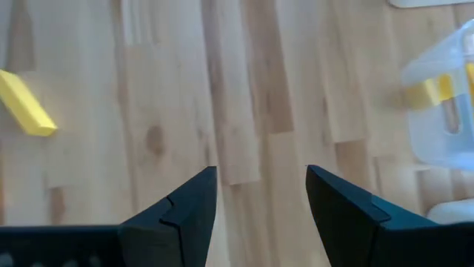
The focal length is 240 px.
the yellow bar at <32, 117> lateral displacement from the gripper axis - 21.3 centimeters left
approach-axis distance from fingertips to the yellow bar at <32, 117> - 12.4 centimeters
